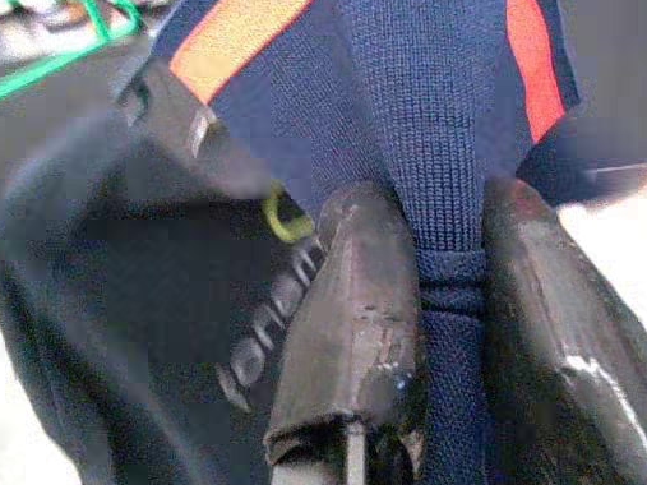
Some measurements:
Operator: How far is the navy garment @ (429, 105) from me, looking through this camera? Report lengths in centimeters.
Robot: 8.2 cm
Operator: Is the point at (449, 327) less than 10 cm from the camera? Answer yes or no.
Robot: Yes
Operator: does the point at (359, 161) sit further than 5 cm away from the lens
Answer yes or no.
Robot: Yes
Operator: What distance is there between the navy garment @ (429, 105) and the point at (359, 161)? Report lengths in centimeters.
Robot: 2.3 cm
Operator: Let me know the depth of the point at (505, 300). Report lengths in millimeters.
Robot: 66 mm
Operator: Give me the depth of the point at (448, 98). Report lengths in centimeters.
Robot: 8.2 cm
